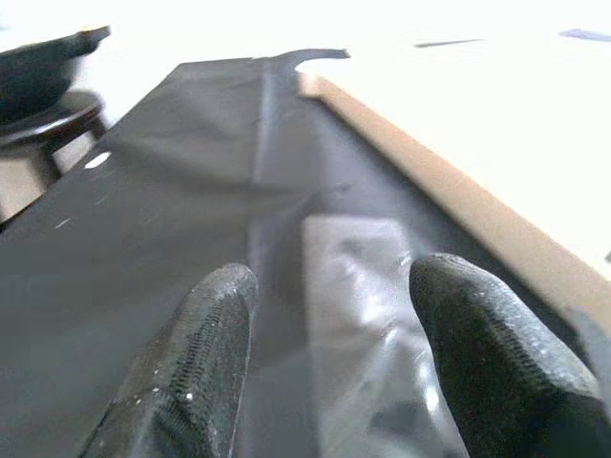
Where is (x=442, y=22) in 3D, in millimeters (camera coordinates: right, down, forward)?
(275, -436, 817)

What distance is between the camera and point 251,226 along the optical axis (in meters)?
0.264

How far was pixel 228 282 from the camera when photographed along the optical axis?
0.285 feet

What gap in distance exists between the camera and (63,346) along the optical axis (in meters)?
0.193

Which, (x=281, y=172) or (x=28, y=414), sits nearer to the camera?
(x=28, y=414)

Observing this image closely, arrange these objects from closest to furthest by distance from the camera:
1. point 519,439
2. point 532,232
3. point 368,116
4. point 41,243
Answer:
point 519,439 < point 532,232 < point 41,243 < point 368,116

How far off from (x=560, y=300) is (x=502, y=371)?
5.81 inches

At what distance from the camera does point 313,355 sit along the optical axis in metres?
0.169

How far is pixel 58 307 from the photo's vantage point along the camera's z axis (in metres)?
0.218

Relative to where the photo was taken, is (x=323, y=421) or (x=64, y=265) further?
(x=64, y=265)

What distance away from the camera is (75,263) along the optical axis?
0.827 ft

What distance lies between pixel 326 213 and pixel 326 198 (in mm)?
20

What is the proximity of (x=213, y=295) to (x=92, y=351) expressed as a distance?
0.479 ft

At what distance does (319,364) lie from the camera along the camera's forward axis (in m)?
0.165

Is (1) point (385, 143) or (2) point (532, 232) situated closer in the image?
(2) point (532, 232)

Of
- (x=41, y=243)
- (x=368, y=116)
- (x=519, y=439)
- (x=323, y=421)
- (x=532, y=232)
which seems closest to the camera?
(x=519, y=439)

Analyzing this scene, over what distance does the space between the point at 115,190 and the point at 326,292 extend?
0.232m

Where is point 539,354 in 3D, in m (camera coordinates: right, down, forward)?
(0.036, 0.020, 0.061)

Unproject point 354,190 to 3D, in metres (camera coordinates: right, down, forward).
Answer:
(0.032, -0.028, 0.292)

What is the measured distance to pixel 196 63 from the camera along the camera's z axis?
0.835m

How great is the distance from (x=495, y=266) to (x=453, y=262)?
0.476 feet

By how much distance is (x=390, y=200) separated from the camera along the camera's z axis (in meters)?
0.275

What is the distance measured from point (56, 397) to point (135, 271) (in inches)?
3.34
